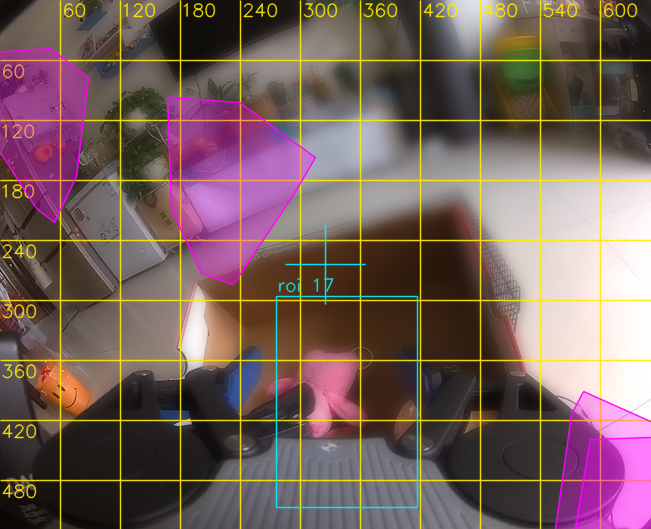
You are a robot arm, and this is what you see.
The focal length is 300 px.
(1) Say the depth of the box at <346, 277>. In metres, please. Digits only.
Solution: 0.36
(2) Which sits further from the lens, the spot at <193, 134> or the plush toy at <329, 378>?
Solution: spot at <193, 134>
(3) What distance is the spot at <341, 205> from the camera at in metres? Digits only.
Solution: 1.33
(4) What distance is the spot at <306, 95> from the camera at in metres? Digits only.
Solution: 1.42
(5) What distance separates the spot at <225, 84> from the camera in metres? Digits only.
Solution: 1.42
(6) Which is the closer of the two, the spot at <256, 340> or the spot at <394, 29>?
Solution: spot at <256, 340>
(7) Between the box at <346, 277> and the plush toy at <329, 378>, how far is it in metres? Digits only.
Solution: 0.12
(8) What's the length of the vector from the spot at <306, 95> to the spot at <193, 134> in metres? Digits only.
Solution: 0.73
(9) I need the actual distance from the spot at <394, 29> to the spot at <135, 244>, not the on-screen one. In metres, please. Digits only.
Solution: 1.97
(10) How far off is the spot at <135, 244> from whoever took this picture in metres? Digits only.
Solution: 1.61
